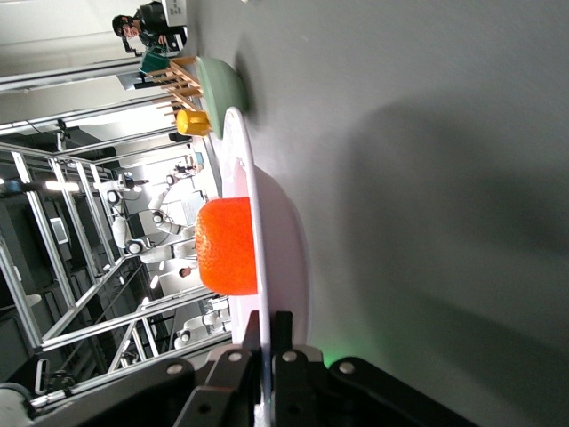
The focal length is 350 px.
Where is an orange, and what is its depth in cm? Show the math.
Location: (224, 226)
Opposite edges: (220, 198), (229, 294)
Apparent size = sqrt((229 - 220)**2 + (294 - 198)**2) = 96 px
True size ~ 5.8 cm
Distance = focal length * true size / apparent size = 350 * 5.8 / 96 = 21.1 cm
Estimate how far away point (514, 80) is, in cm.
11.9
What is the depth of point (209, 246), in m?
0.198
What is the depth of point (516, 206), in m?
0.132
